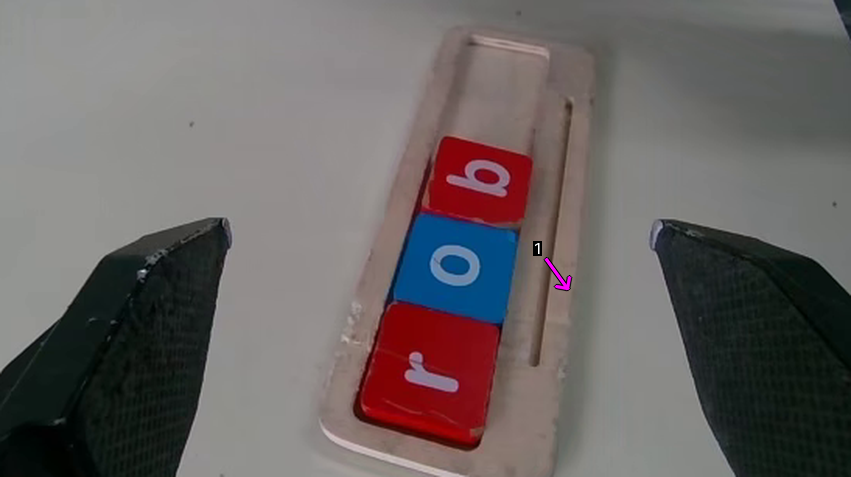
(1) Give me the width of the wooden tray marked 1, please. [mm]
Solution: 59mm.
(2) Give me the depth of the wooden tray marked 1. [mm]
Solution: 177mm.
